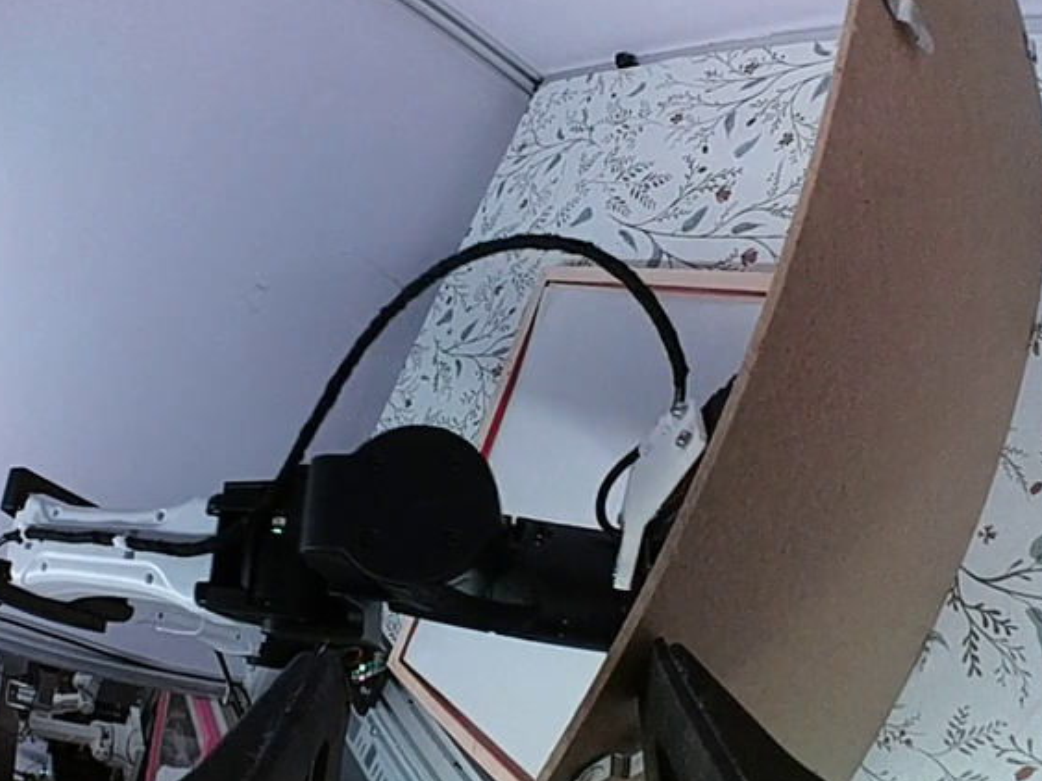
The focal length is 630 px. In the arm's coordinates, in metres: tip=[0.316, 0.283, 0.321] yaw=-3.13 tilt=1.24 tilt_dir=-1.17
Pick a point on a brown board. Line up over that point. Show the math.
Brown board: pixel (804, 572)
Spot straight below the gripper: (902, 668)
Error right in the image: about 0.028 m, after correcting for the viewing angle (in raw pixels, the point is left of the landing spot)
Error up in the image: about 0.021 m
Image right, in the arm's axes = (cos(yaw), sin(yaw)) = (cos(-3.13), sin(-3.13)) = (-1.000, -0.012)
Image up, in the arm's axes = (-sin(yaw), cos(yaw)) = (0.012, -1.000)
Move = error right * image right + error up * image up = 0.028 * (-1.000, -0.012) + 0.021 * (0.012, -1.000) = (-0.028, -0.021) m
Goal = tip + move = (0.316, 0.283) + (-0.028, -0.021) = (0.288, 0.262) m
Length of the move = sqrt((-0.028)^2 + (-0.021)^2) = 0.035 m
Lined up before moving (within 0.02 m)? 0.035 >= 0.02, so no
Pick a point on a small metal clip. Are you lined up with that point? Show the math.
Small metal clip: pixel (622, 767)
Spot straight below the gripper: (902, 668)
Error right in the image: about -0.001 m
Error up in the image: about -0.017 m
Image right, in the arm's axes = (cos(yaw), sin(yaw)) = (cos(-3.13), sin(-3.13)) = (-1.000, -0.012)
Image up, in the arm's axes = (-sin(yaw), cos(yaw)) = (0.012, -1.000)
Move = error right * image right + error up * image up = -0.001 * (-1.000, -0.012) + (-0.017) * (0.012, -1.000) = (0.001, 0.017) m
Goal = tip + move = (0.316, 0.283) + (0.001, 0.017) = (0.317, 0.300) m
Length of the move = sqrt(0.001^2 + 0.017^2) = 0.017 m
Lined up (within 0.02 m)? 0.017 < 0.02, so yes
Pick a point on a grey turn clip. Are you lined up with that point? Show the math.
Grey turn clip: pixel (904, 8)
Spot straight below the gripper: (902, 668)
Error right in the image: about 0.116 m
Error up in the image: about 0.123 m
Image right, in the arm's axes = (cos(yaw), sin(yaw)) = (cos(-3.13), sin(-3.13)) = (-1.000, -0.012)
Image up, in the arm's axes = (-sin(yaw), cos(yaw)) = (0.012, -1.000)
Move = error right * image right + error up * image up = 0.116 * (-1.000, -0.012) + 0.123 * (0.012, -1.000) = (-0.115, -0.124) m
Goal = tip + move = (0.316, 0.283) + (-0.115, -0.124) = (0.201, 0.159) m
Length of the move = sqrt((-0.115)^2 + (-0.124)^2) = 0.169 m
Lined up (within 0.02 m)? 0.169 >= 0.02, so no
